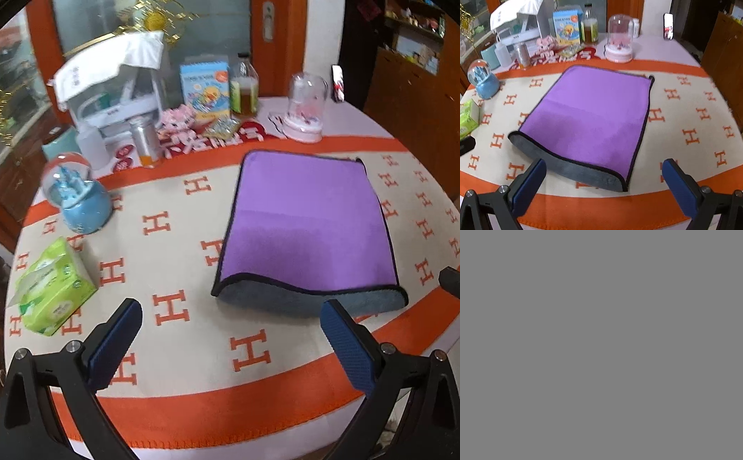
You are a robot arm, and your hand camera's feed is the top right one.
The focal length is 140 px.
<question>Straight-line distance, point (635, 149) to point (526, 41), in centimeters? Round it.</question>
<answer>around 68 cm</answer>
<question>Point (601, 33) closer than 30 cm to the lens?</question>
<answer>no</answer>
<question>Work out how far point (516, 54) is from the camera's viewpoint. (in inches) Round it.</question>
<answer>around 17 in</answer>
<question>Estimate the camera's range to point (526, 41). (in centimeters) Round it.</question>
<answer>around 54 cm</answer>
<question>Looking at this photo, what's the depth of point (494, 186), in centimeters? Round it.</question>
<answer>around 23 cm</answer>
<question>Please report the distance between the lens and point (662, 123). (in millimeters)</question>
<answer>around 332 mm</answer>
